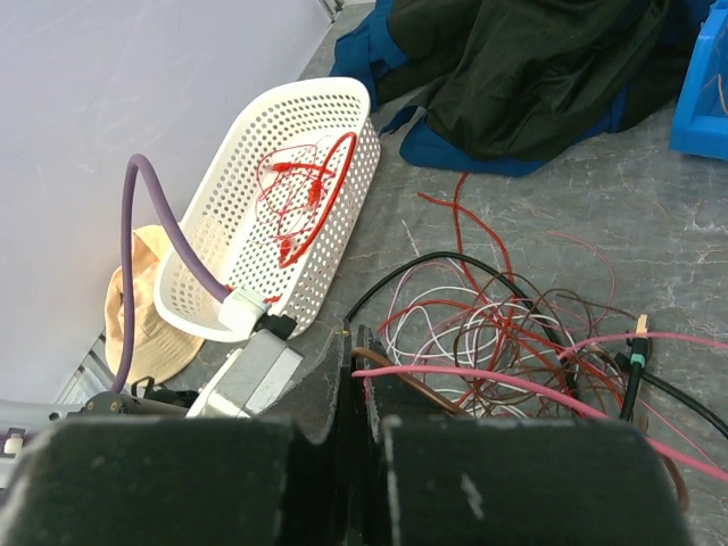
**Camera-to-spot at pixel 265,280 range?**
59.0 centimetres

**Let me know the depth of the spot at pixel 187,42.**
68.9 centimetres

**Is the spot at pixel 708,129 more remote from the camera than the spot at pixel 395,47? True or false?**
False

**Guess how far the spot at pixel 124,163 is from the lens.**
67.8 centimetres

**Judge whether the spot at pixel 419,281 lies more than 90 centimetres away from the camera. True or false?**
False

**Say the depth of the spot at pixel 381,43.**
53.0 centimetres

